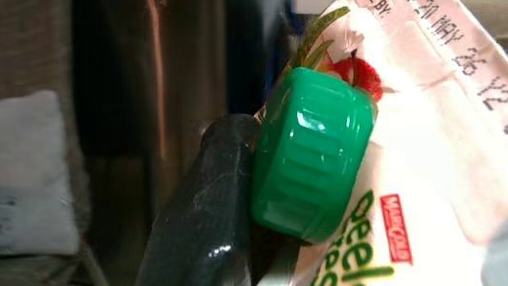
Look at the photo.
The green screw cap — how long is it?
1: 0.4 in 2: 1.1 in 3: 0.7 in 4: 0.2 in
2: 1.1 in
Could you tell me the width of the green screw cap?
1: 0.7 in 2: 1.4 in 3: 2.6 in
1: 0.7 in
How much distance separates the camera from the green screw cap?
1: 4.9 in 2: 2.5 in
2: 2.5 in
